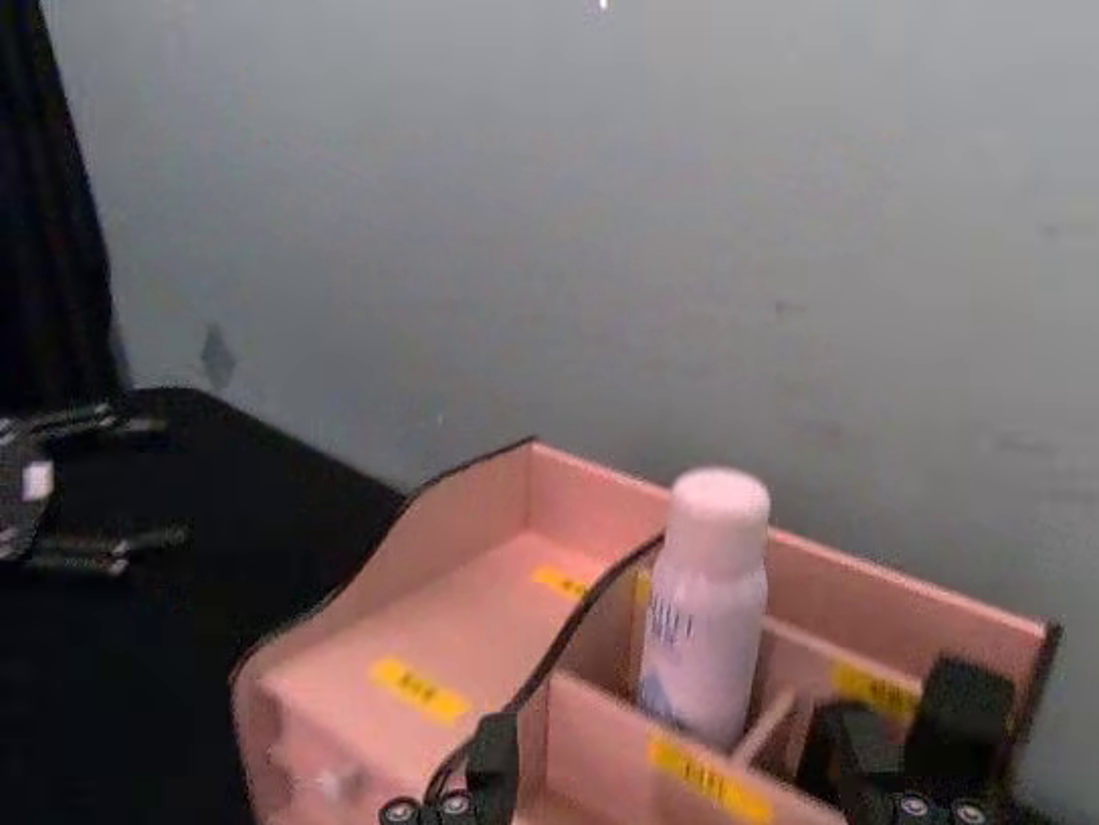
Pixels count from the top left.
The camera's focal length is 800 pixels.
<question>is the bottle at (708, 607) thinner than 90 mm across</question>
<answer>yes</answer>
